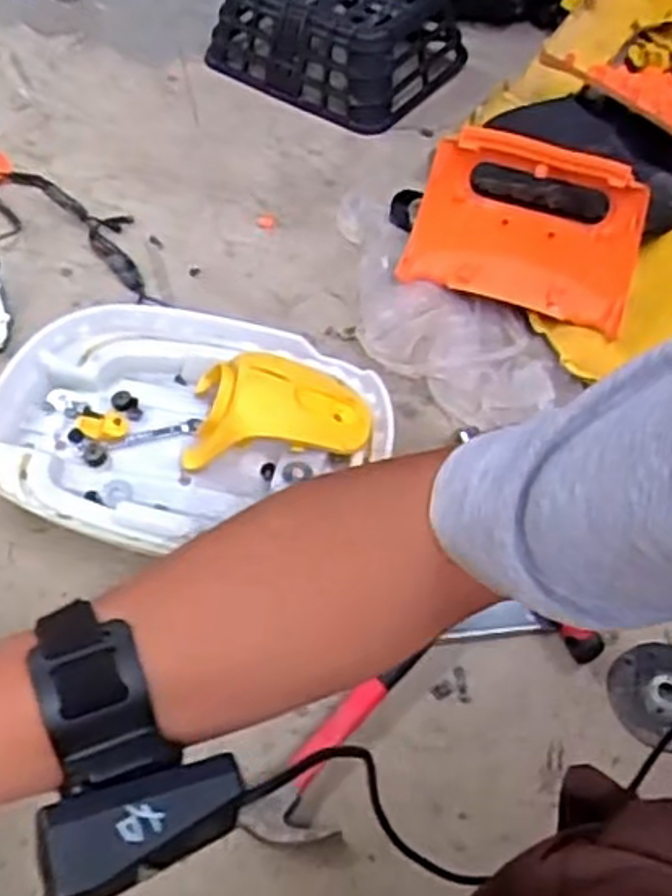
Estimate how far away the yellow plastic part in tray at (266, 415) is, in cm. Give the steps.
Opposite edges: (183, 450), (373, 431)
Actual span ≈ 17.5 cm
Span in the image = √((373 − 183)² + (450 − 431)²) = 191 px
Focal length ≈ 930 px
Depth = focal length × actual span ÷ span in the image = 930 × 17.5 ÷ 191 = 85.2 cm
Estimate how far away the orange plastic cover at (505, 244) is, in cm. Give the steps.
Opposite edges: (422, 197), (639, 257)
Actual span ≈ 23.9 cm
Span in the image = √((639 − 422)² + (257 − 197)²) = 225 px
Depth = focal length × actual span ÷ span in the image = 930 × 23.9 ÷ 225 = 98.8 cm
